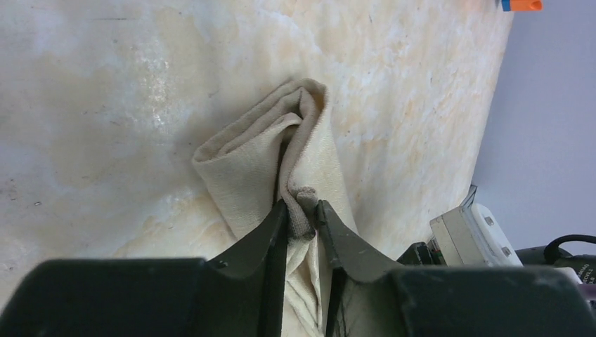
Q1. How much lateral travel brings the tool tip in line with the napkin at (263, 158) (cm)?
A1. 1.9cm left

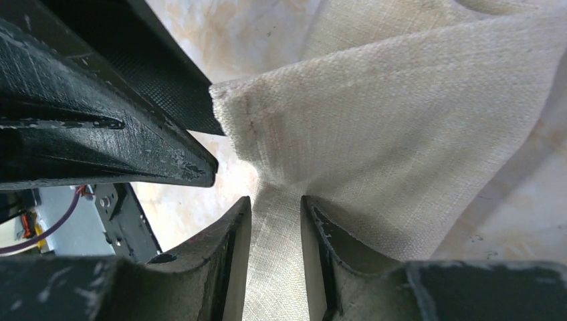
Q2. How much lateral travel brings the tool tip in line with the napkin at (400, 120) (cm)?
A2. 4.6cm right

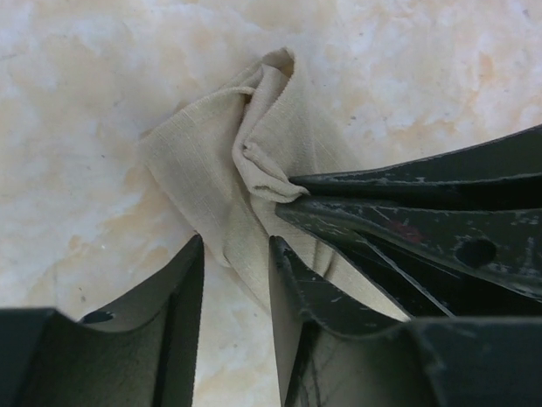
Q3. How much lateral travel brings the tool tip in line with the napkin at (210, 162) (cm)?
A3. 1.2cm left

